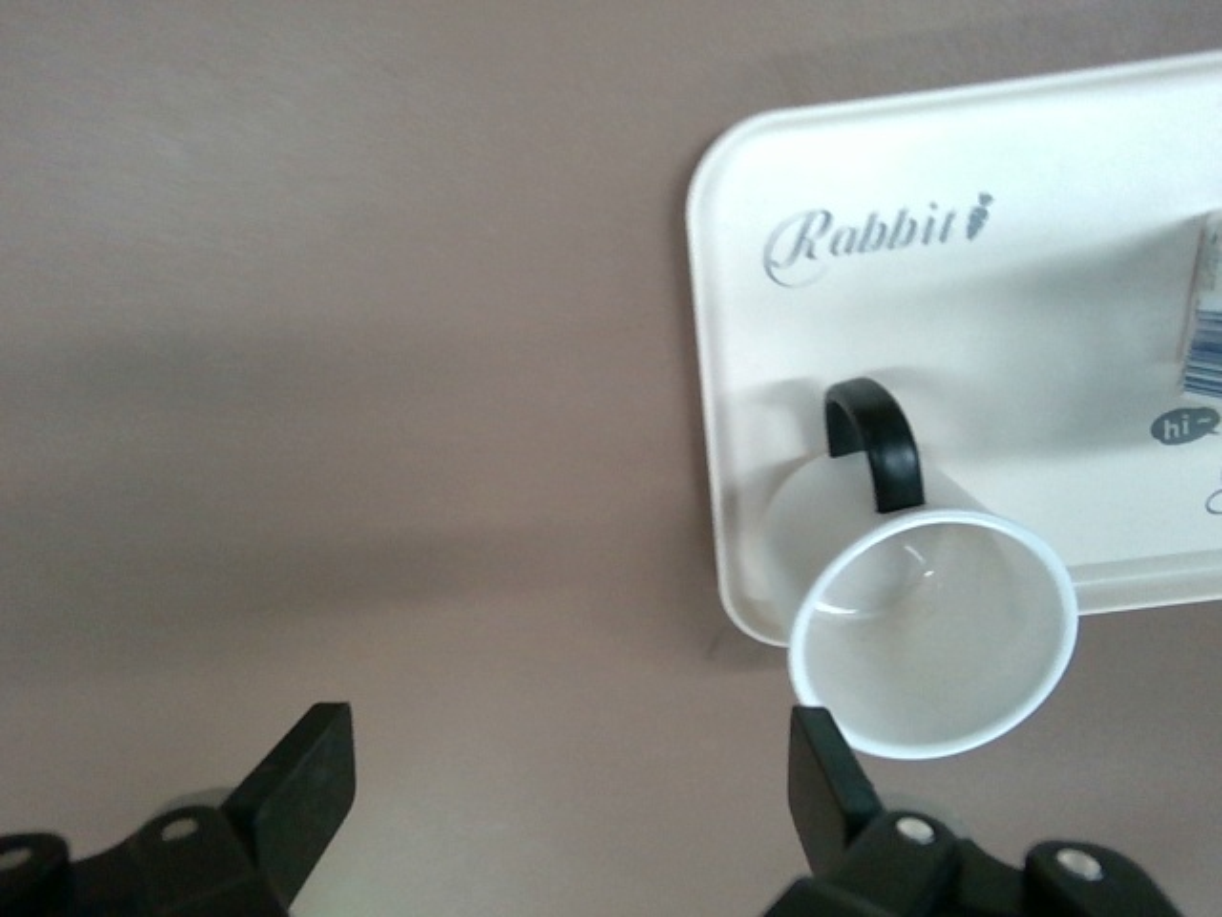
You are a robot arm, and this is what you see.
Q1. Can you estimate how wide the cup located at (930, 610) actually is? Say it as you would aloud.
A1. twelve centimetres

